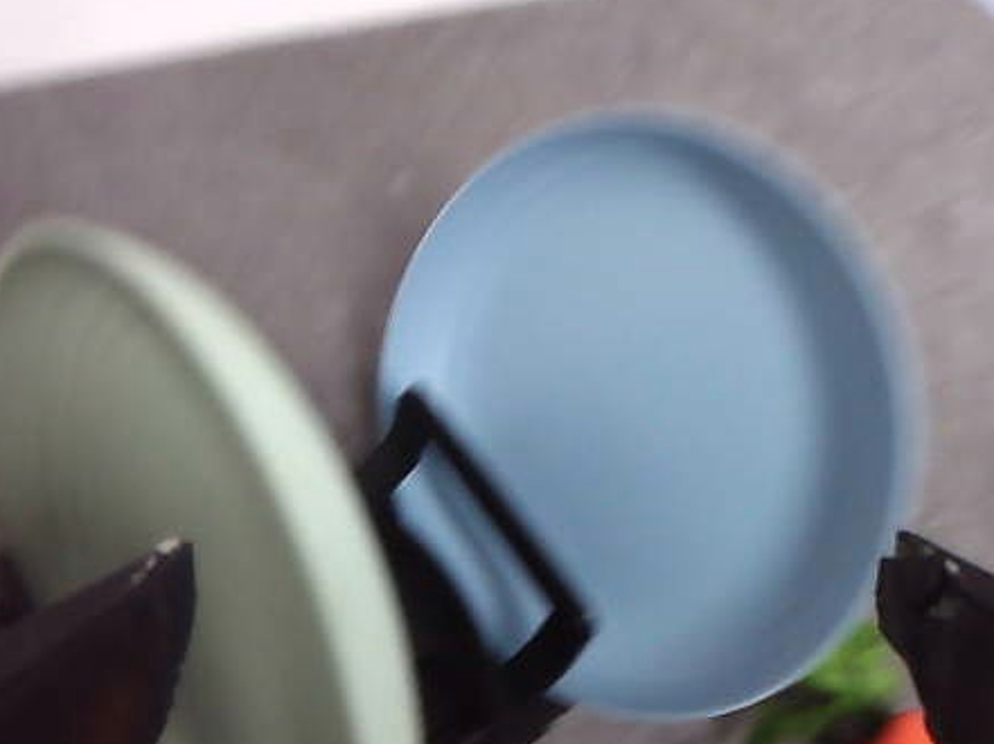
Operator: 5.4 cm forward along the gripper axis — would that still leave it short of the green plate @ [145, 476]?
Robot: Yes.
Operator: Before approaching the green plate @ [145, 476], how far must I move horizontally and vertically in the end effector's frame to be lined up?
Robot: 9.6 cm left, 4.0 cm down.
